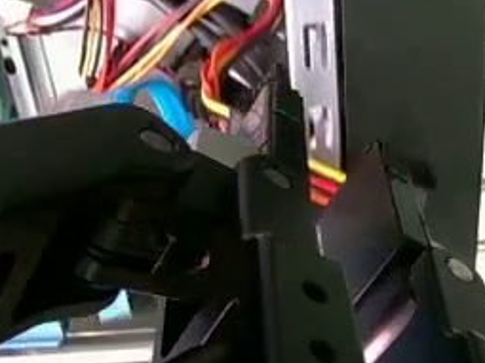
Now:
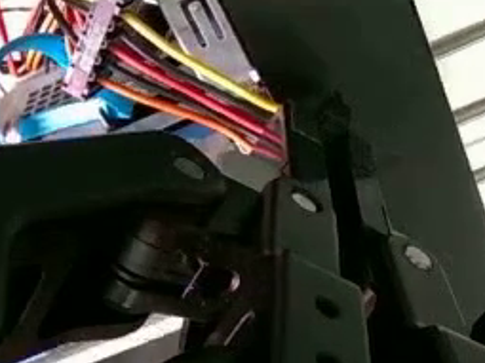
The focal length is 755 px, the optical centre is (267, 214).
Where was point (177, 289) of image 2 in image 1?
moved
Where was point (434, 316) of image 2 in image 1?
on the gripper
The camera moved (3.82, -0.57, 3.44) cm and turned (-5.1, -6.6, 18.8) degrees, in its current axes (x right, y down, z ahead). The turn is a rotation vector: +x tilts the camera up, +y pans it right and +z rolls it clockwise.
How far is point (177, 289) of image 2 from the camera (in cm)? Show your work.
Same point in image 1: it moved, so can't triangulate
Depth by eye ≈ 11.2 cm
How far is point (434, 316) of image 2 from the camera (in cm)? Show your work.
Same point in image 1: it moves with the camera, so can't triangulate
Depth by eye ≈ 11.3 cm
